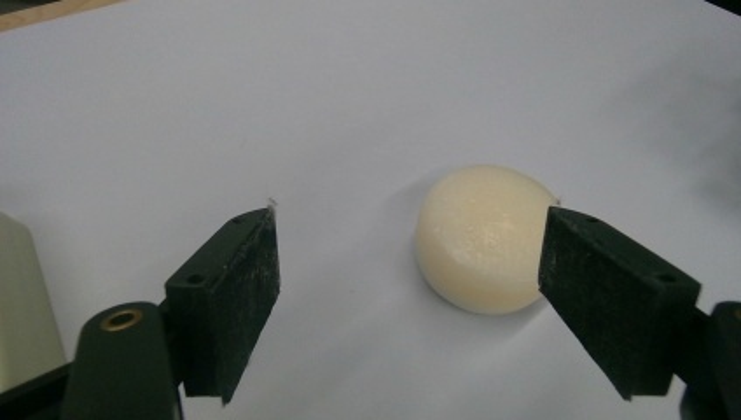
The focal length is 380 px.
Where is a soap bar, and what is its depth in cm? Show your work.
Pixel: (483, 238)
Edges: (469, 310), (496, 167)
Span in the image = sqrt((496 - 469)^2 + (310 - 167)^2) = 146 px
True span: about 6.5 cm
Depth = focal length * true span / span in the image = 380 * 6.5 / 146 = 16.9 cm
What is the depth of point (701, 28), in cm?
31.3
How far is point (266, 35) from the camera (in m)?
0.28
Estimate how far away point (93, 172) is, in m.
0.21
